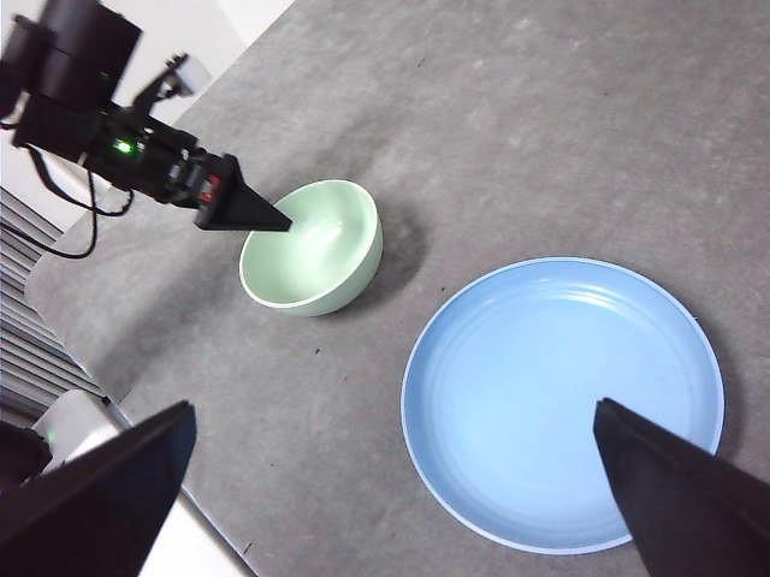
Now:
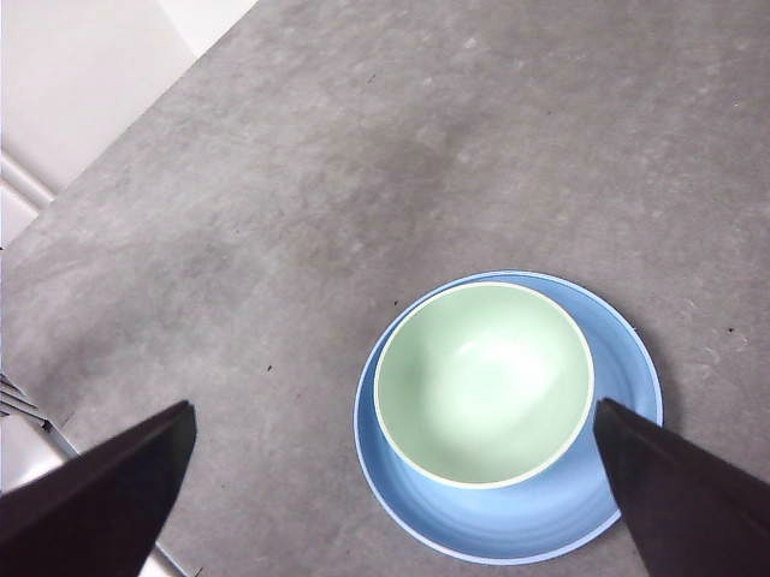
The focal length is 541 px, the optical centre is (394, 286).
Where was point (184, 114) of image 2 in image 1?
[236, 101]
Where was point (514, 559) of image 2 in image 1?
[563, 550]
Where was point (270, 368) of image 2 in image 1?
[318, 351]
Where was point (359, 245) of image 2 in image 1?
[406, 231]
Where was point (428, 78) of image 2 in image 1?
[479, 61]
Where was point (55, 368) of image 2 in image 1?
[114, 346]
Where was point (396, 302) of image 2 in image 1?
[443, 288]
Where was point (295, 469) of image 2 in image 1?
[341, 451]
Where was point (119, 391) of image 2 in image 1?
[174, 369]
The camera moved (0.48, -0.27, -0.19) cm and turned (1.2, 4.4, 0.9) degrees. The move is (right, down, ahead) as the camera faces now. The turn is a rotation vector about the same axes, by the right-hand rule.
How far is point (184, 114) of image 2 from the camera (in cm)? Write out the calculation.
In image 1: (236, 101)
Lens distortion: small
With the camera's turn undone = (236, 101) rotated by (-1.2, -4.4, -0.9) degrees = (188, 112)
Parallax in x = 188 − 184 = 4 px, too small to triangulate
Depth ≈ 74.3 cm
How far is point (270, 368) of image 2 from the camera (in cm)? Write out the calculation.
In image 1: (318, 351)
Lens distortion: small
With the camera's turn undone = (318, 351) rotated by (-1.2, -4.4, -0.9) degrees = (276, 365)
Parallax in x = 276 − 270 = 6 px, too small to triangulate
Depth ≈ 46.3 cm
